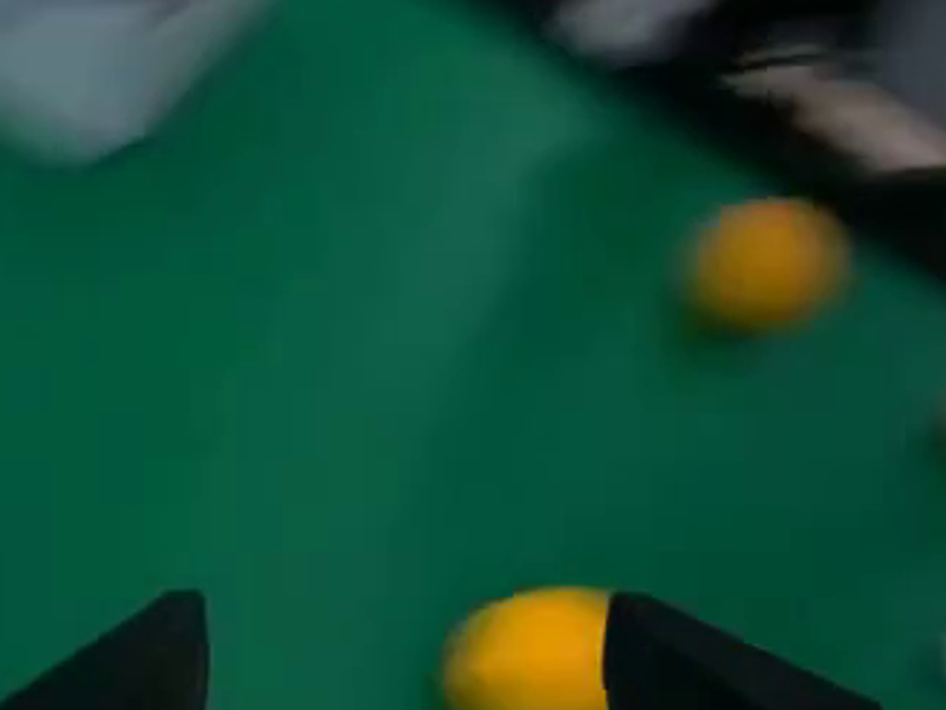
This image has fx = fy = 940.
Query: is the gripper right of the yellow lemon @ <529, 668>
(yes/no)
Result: No
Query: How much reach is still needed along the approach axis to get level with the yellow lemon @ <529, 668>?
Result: About 16 centimetres
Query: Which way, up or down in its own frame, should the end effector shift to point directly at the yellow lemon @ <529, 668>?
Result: Down
